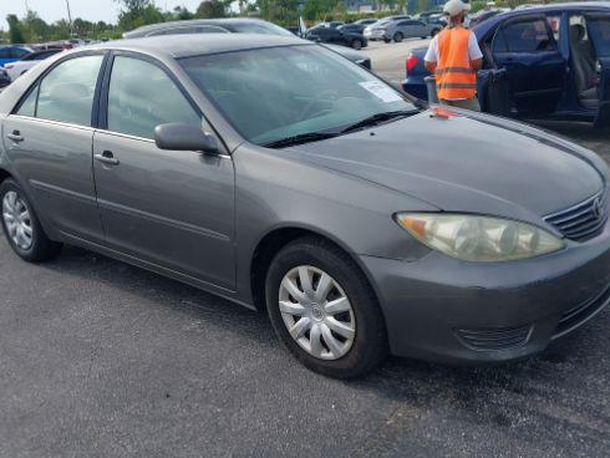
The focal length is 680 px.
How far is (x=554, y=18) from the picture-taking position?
7644 mm

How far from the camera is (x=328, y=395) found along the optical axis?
3.07m

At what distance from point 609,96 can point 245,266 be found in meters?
5.25

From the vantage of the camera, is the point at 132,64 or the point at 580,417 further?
the point at 132,64

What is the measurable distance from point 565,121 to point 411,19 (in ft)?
129

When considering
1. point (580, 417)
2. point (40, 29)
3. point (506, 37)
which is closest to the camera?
point (580, 417)

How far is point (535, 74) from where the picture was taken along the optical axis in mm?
7559

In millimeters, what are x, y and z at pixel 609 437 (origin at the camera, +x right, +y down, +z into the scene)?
(1172, 803, 2661)

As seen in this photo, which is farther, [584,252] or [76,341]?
[76,341]

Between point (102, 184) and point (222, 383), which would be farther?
point (102, 184)

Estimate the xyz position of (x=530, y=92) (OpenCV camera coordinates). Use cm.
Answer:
(254, -154, 764)

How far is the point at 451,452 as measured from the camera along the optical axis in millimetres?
2648

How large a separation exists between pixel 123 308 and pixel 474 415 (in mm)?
2247

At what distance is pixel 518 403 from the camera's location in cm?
291

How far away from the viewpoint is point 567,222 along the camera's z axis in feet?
9.56

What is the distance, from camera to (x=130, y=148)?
148 inches

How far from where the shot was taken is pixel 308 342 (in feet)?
10.5

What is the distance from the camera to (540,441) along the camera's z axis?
2669mm

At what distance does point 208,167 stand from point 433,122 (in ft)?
4.33

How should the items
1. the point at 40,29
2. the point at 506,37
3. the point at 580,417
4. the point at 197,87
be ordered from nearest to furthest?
the point at 580,417, the point at 197,87, the point at 506,37, the point at 40,29

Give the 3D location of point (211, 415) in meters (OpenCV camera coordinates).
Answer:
(-0.42, 0.82, 3.00)

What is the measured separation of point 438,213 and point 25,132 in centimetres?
305

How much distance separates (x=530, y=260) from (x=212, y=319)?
190 cm
